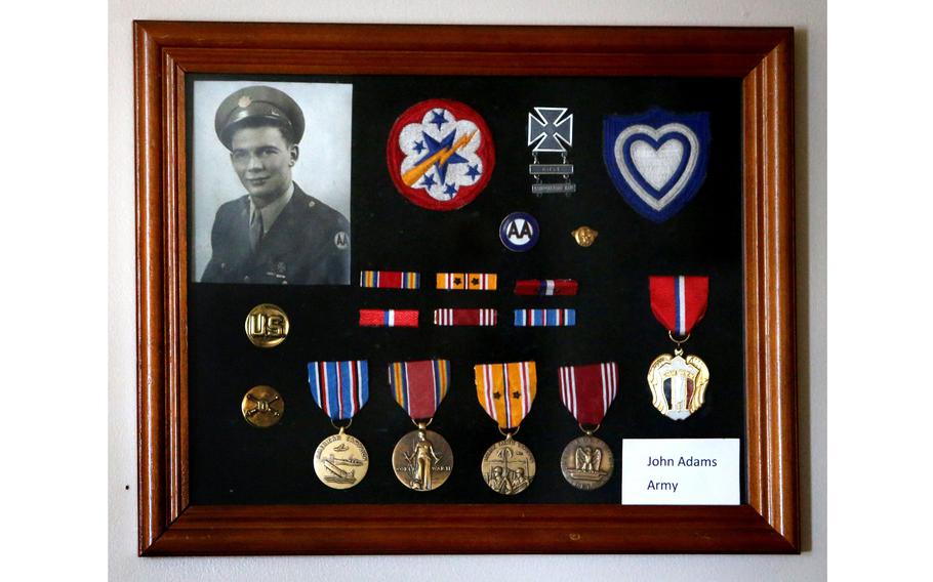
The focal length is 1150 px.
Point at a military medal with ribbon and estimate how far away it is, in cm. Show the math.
Position in the image: (678, 368)
Endpoints: (677, 419), (680, 275)
Apparent span = √((680 − 677)² + (419 − 275)²) = 144 px
Real span ≈ 8.4 cm
Distance = focal length × real span ÷ apparent span = 1150 × 8.4 ÷ 144 = 67.1 cm
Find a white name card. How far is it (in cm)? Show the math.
Position in the image: (680, 471)
Endpoints: (622, 471), (737, 471)
Apparent span = 737 − 622 = 115 px
Real span ≈ 6.6 cm
Distance = focal length × real span ÷ apparent span = 1150 × 6.6 ÷ 115 = 66.0 cm
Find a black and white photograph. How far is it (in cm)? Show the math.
Position in the image: (270, 182)
Endpoints: (270, 82), (272, 283)
Apparent span = √((272 − 270)² + (283 − 82)²) = 201 px
Real span ≈ 11.5 cm
Distance = focal length × real span ÷ apparent span = 1150 × 11.5 ÷ 201 = 65.8 cm
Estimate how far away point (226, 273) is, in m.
0.657
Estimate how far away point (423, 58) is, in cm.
65.6
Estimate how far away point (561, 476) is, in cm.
66.2
